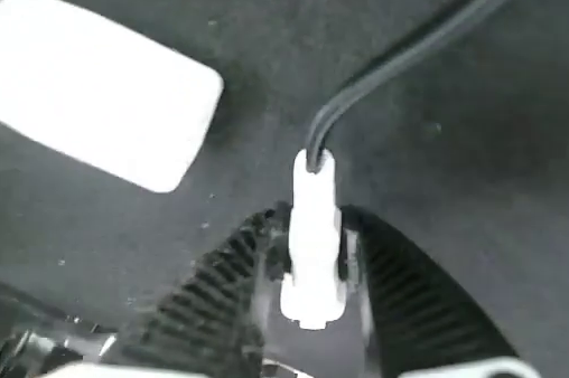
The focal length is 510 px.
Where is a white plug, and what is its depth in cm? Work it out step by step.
Pixel: (313, 299)
Edges: (313, 173), (313, 329)
Apparent size = 329 - 173 = 156 px
Physical size: about 4.0 cm
Distance from the camera = focal length * physical size / apparent size = 510 * 4.0 / 156 = 13.1 cm
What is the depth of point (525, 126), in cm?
12.6
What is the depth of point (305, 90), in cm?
13.0
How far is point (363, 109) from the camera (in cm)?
13.1
